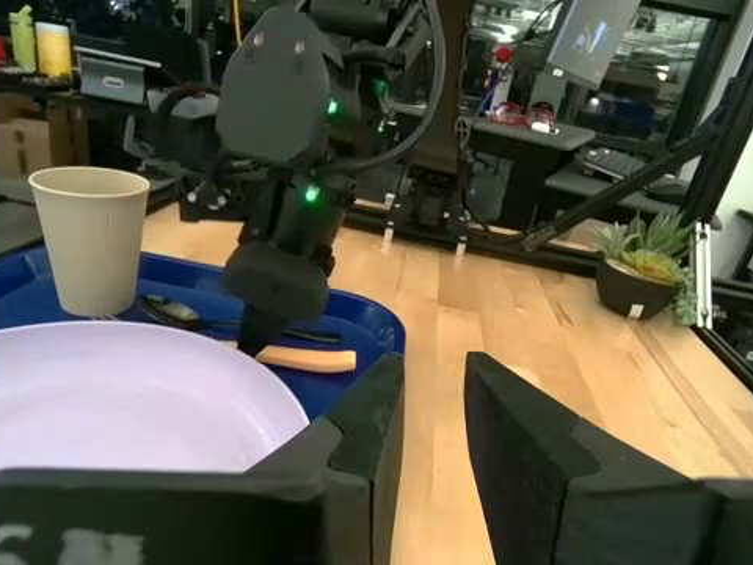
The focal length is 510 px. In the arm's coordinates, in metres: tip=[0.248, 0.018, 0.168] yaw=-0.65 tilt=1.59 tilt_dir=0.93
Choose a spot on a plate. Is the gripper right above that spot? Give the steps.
Plate: at (76, 394)
Where the gripper would land: below the image
Gap right in the image ≈ -0.186 m
Gap up in the image ≈ 0.190 m
Image right, in the arm's axes = (cos(yaw), sin(yaw)) = (cos(-0.65), sin(-0.65)) = (0.796, -0.605)
Image up, in the arm's axes = (-sin(yaw), cos(yaw)) = (0.605, 0.796)
Move = gap right × image right + gap up × image up = -0.186 × (0.796, -0.605) + 0.190 × (0.605, 0.796) = (-0.033, 0.264) m
New position = tip + move = (0.248, 0.018) + (-0.033, 0.264) = (0.215, 0.282) m
Length of the move = √((-0.033)² + 0.264²) = 0.266 m
Lined up (within 0.02 m)? 0.266 ≥ 0.02, so no
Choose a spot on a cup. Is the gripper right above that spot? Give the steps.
Cup: at (90, 196)
Where the gripper would land: below the image
Gap right in the image ≈ -0.224 m
Gap up in the image ≈ 0.275 m
Image right, in the arm's axes = (cos(yaw), sin(yaw)) = (cos(-0.65), sin(-0.65)) = (0.796, -0.605)
Image up, in the arm's axes = (-sin(yaw), cos(yaw)) = (0.605, 0.796)
Move = gap right × image right + gap up × image up = -0.224 × (0.796, -0.605) + 0.275 × (0.605, 0.796) = (-0.012, 0.354) m
New position = tip + move = (0.248, 0.018) + (-0.012, 0.354) = (0.236, 0.372) m
Length of the move = √((-0.012)² + 0.354²) = 0.354 m
Lined up (within 0.02 m)? 0.354 ≥ 0.02, so no
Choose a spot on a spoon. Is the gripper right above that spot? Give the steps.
Spoon: at (170, 313)
Where the gripper would land: below the image
Gap right in the image ≈ -0.169 m
Gap up in the image ≈ 0.300 m
Image right, in the arm's axes = (cos(yaw), sin(yaw)) = (cos(-0.65), sin(-0.65)) = (0.796, -0.605)
Image up, in the arm's axes = (-sin(yaw), cos(yaw)) = (0.605, 0.796)
Move = gap right × image right + gap up × image up = -0.169 × (0.796, -0.605) + 0.300 × (0.605, 0.796) = (0.047, 0.341) m
New position = tip + move = (0.248, 0.018) + (0.047, 0.341) = (0.295, 0.359) m
Length of the move = √(0.047² + 0.341²) = 0.344 m
Lined up (within 0.02 m)? 0.344 ≥ 0.02, so no
